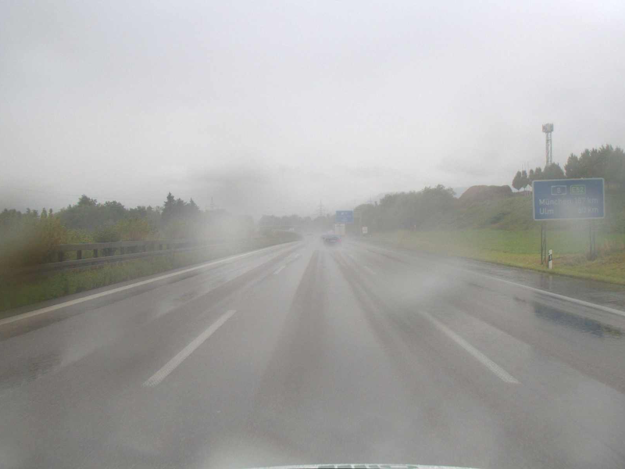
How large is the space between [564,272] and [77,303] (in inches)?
691

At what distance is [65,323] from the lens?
10566 millimetres

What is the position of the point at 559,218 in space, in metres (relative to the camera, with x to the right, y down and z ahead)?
(12.32, -0.75, 30.96)

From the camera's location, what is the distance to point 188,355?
795cm

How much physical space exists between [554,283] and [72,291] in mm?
19694

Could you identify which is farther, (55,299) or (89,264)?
(89,264)

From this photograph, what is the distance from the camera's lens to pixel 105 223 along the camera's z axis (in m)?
21.3

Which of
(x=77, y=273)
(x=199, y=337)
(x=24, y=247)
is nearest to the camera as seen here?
(x=199, y=337)

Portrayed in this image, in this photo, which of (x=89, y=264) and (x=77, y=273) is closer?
(x=77, y=273)

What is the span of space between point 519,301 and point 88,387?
2817 cm

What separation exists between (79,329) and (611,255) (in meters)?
27.2

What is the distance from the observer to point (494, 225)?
31783 millimetres

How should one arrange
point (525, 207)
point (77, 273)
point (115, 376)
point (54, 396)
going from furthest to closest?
point (525, 207)
point (77, 273)
point (115, 376)
point (54, 396)

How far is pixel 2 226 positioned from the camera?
46.9 ft

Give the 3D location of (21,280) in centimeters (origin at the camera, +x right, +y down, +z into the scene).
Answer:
(-639, 96, 1410)

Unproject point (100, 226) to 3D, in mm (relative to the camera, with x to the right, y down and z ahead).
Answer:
(-7054, -245, 21274)

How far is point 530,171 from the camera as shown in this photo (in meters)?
31.2

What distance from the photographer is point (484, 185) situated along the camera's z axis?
3179 cm

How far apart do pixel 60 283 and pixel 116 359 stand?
869cm

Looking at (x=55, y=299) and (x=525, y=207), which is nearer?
(x=55, y=299)

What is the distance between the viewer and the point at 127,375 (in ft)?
22.5

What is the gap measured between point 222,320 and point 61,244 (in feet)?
25.2

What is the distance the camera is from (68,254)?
17906mm
